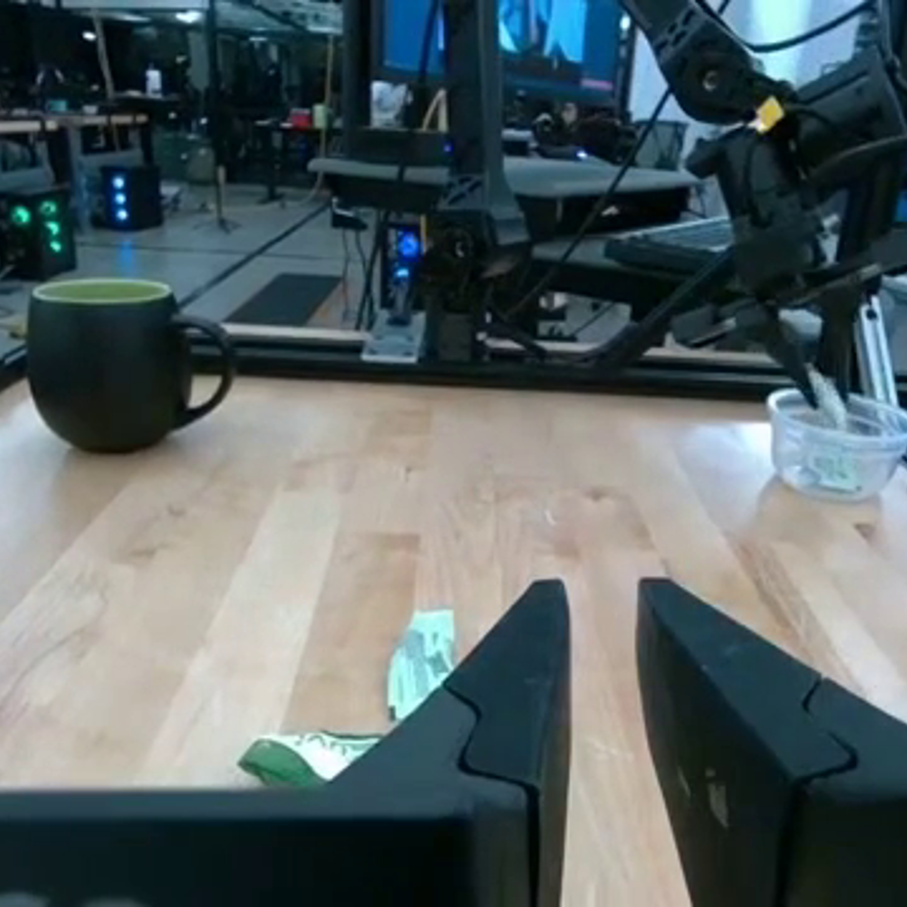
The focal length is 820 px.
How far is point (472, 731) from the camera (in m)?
0.066
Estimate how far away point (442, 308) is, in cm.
72.5
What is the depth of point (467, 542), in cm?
48.0
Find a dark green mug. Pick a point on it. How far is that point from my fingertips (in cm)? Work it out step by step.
Where the fingertips would meet: pixel (596, 604), depth ≈ 11.0 cm
Dark green mug: pixel (107, 328), depth ≈ 51.5 cm
Ahead = object depth − fingertip depth = 51.5 − 11.0 = 40.5 cm
Right of the fingertips ≈ -27.3 cm
Down from the fingertips ≈ -10.3 cm
Total distance = √(ahead² + right² + down²) = √(40.5² + (-27.3)² + (-10.3)²) = 49.9 cm
